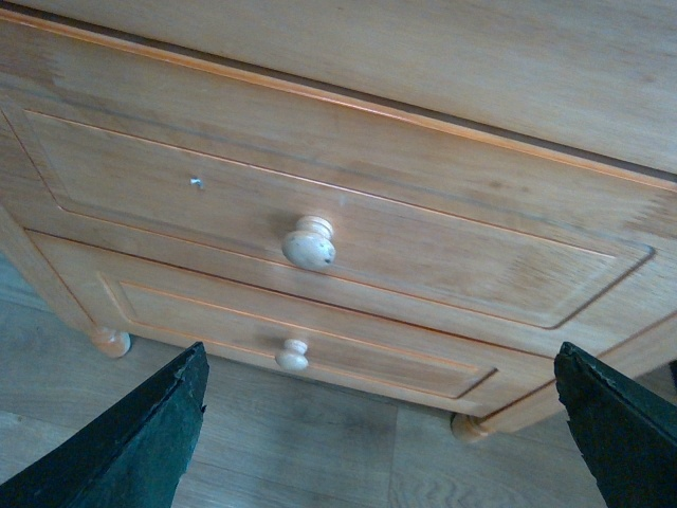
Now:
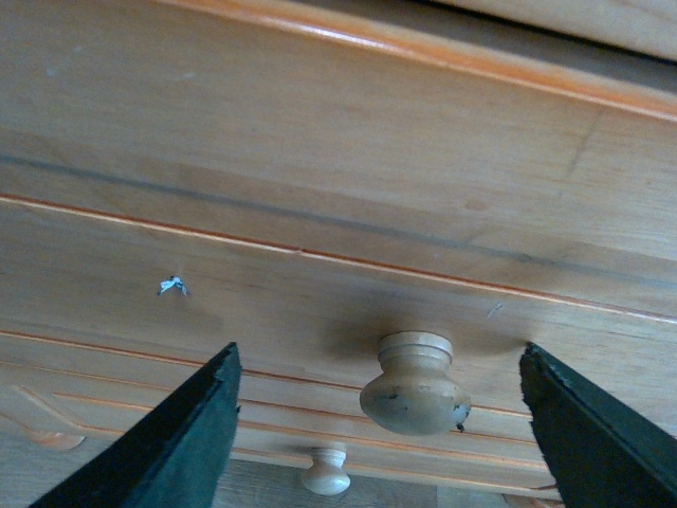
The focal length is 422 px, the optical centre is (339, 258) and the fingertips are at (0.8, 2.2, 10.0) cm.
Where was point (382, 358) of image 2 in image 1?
[296, 229]
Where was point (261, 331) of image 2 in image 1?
[239, 217]
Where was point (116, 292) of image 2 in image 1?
[170, 189]
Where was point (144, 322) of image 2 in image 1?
[181, 209]
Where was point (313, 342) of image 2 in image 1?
[265, 224]
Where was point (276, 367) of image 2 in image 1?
[249, 248]
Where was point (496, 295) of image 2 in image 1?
[339, 191]
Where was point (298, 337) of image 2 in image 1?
[257, 220]
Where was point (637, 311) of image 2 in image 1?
[403, 202]
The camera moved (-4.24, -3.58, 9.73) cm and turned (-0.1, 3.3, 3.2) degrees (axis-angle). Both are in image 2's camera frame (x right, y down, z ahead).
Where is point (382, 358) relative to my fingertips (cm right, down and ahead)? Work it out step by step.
Match in image 1: (296, 229)
Lens distortion: small
With the camera's turn undone = (296, 229) rotated by (0.1, -3.3, -3.2) degrees = (270, 231)
Disparity in y = 231 - 358 = -127 px
Pixels from centre = 231 - 258 = -27 px
Depth = (focal length * move down - pixels from centre * move ahead) / disparity = (422 * (-3.58) - (-27) * 9.73) / (-127) = (-1510.76 - (-262.71)) / (-127) = -1248.05 / (-127) = 9.8 cm
Right of the camera = (x - centre x) * depth / focal length = (382 - 339) * 9.8 / 422 = 1.0 cm
Down from the camera = (y - centre y) * depth / focal length = (358 - 258) * 9.8 / 422 = 2.3 cm
From the fingertips = (right, down, depth) - fingertips = (1.0, 2.3, 9.8) - (0.8, 2.2, 10.0) = (0.2, 0.1, -0.2) cm
Between the fingers? yes
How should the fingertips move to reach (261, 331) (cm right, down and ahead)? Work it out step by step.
Match in image 1: (239, 217)
Lens distortion: small
With the camera's turn undone = (239, 217) rotated by (0.1, -3.3, -3.2) degrees = (211, 222)
Disparity in y = 222 - 331 = -109 px
Pixels from centre = 222 - 258 = -36 px
Depth = (focal length * move down - pixels from centre * move ahead) / disparity = (422 * (-3.58) - (-36) * 9.73) / (-109) = (-1510.76 - (-350.28)) / (-109) = -1160.48 / (-109) = 10.6 cm
Right of the camera = (x - centre x) * depth / focal length = (261 - 339) * 10.6 / 422 = -2.0 cm
Down from the camera = (y - centre y) * depth / focal length = (331 - 258) * 10.6 / 422 = 1.8 cm
From the fingertips = (right, down, depth) - fingertips = (-2.0, 1.8, 10.6) - (0.8, 2.2, 10.0) = (-2.8, -0.4, 0.6) cm
Between the fingers? maybe
